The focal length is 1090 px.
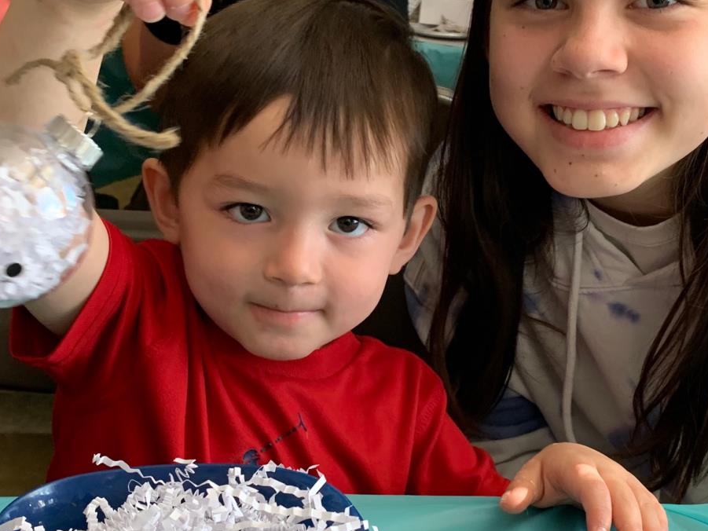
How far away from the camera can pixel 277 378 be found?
1021mm

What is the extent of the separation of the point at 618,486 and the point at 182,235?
441mm

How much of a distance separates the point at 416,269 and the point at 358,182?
34 centimetres

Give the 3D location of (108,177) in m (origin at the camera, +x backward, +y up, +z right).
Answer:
(-2.77, 0.22, -0.61)

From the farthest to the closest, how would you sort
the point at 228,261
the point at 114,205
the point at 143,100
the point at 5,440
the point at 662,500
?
the point at 114,205 → the point at 5,440 → the point at 662,500 → the point at 228,261 → the point at 143,100

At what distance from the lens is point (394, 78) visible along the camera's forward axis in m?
1.01

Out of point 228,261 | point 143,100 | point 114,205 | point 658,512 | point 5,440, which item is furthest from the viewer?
point 114,205

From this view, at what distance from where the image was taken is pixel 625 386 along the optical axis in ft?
3.90

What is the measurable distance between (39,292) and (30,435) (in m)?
1.88

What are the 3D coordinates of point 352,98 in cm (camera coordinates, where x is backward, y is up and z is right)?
(-96, 15, 0)

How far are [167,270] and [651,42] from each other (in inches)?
19.3

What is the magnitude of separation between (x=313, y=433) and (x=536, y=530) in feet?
0.91

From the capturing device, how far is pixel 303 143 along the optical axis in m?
0.93

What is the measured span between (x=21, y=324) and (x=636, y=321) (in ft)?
2.09

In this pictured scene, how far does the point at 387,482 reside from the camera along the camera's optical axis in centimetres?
103

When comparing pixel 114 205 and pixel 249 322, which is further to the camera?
pixel 114 205

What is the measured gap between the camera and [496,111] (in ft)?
3.58

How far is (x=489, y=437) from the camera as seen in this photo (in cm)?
126

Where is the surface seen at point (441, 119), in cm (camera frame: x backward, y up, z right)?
(-142, 19, 11)

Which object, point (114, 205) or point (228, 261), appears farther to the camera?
point (114, 205)

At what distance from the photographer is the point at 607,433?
47.9 inches

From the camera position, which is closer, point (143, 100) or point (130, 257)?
point (143, 100)

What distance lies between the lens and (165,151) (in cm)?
114
